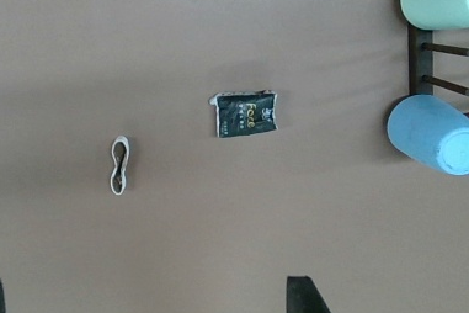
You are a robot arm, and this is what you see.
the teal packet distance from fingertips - 17.2 inches.
